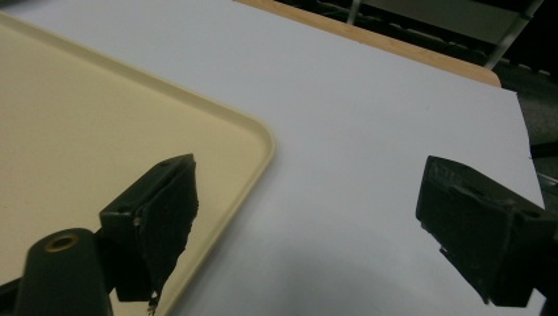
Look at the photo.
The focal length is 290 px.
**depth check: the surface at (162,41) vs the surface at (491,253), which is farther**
surface at (162,41)

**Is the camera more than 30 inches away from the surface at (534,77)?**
Yes.

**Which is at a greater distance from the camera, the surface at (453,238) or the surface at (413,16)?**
surface at (413,16)

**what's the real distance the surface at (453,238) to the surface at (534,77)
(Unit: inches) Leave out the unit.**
90.4

